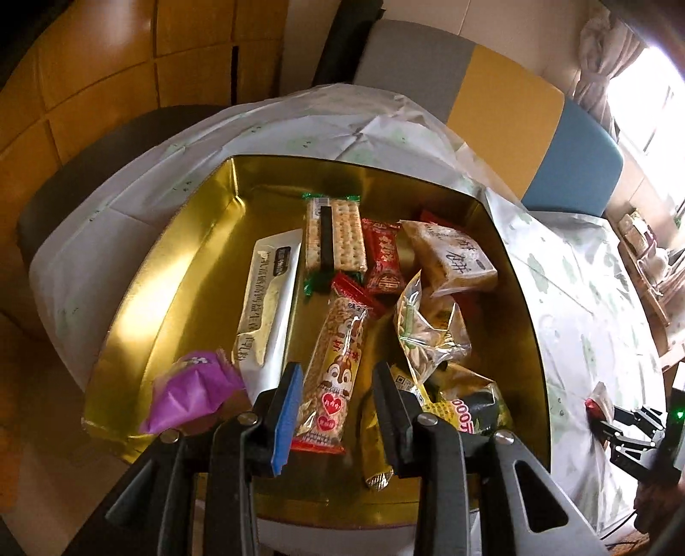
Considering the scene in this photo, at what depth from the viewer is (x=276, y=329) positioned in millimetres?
157

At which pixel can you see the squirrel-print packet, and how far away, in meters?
(336, 364), 0.143 meters

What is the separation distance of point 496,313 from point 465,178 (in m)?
0.294

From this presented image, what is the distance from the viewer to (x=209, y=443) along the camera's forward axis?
6.3cm

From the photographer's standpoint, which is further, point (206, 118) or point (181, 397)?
point (206, 118)

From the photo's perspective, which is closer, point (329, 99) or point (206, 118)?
point (206, 118)

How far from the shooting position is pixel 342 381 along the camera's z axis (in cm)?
14.0

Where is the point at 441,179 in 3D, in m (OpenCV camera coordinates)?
(0.161, -0.183, 0.352)

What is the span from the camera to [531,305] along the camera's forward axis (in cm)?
24.4

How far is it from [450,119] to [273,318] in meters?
0.930

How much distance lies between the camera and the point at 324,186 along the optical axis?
255 mm

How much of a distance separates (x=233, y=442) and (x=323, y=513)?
10.6 cm

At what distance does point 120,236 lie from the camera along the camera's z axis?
20.8cm

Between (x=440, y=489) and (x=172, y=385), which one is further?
(x=172, y=385)

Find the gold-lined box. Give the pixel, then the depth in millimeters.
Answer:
[180, 274], 188 millimeters

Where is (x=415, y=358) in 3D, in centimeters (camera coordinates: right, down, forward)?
(4.6, 3.5, 14.8)

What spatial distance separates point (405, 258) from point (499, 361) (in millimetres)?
117

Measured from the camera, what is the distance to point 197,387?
0.114 meters

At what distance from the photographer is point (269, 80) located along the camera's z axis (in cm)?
92.3
